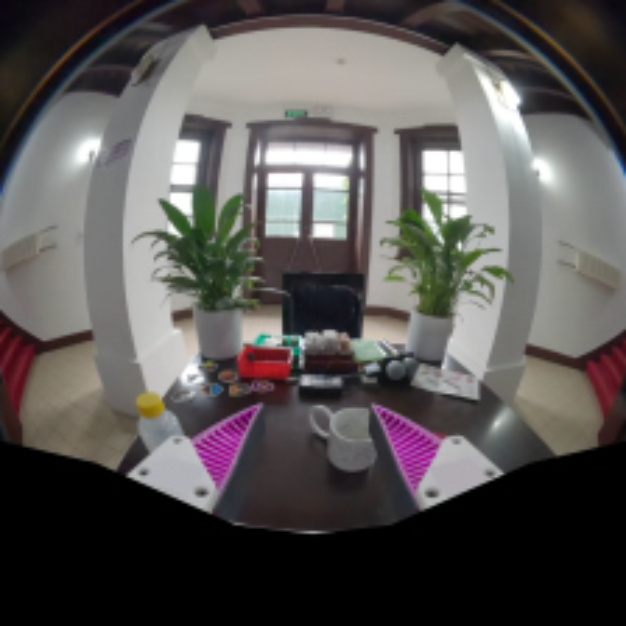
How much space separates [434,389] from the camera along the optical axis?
0.586 m

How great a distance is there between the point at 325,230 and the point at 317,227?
139 millimetres

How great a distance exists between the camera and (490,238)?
1099 mm

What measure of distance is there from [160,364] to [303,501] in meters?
1.435

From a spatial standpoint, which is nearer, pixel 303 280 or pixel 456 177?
pixel 303 280

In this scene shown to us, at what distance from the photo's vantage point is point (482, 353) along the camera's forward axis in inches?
46.95

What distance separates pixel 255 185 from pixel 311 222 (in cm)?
105.9

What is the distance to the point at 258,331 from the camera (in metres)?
2.903

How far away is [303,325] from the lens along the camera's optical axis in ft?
3.972

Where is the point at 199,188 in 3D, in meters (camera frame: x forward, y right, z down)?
(0.546, -0.307, -0.333)

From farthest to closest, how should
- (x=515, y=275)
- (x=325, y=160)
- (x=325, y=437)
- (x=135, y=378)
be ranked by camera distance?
(x=325, y=160) > (x=135, y=378) > (x=515, y=275) > (x=325, y=437)

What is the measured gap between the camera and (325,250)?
378.4cm

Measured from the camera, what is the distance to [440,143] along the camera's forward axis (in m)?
2.570

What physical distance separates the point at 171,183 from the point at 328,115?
98.58 inches

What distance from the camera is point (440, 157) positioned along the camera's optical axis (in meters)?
2.701

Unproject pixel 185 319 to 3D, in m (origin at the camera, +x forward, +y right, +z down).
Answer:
(3.258, -1.884, 0.114)

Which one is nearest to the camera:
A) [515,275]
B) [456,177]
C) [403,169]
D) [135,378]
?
[515,275]

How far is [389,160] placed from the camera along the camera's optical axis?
2.987 m

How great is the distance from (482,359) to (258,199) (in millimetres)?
3587

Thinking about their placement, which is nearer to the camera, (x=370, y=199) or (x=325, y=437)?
(x=325, y=437)

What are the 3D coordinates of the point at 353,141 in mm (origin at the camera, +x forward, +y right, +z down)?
(3202, 642, -2766)

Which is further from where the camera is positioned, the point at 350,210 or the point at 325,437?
the point at 350,210

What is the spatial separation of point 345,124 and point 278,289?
2860mm
